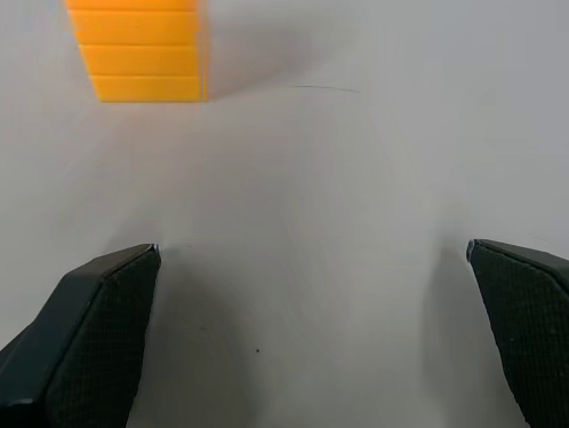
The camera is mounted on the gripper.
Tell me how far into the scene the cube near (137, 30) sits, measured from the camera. Around 4.1 in.
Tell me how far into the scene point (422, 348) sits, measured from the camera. Around 3.8 in.
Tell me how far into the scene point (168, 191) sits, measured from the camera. Around 4.4 in.
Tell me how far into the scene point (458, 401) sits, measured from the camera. Around 3.6 in.
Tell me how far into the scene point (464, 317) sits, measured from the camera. Around 4.0 in.
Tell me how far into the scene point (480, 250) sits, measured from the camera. Around 3.6 in.
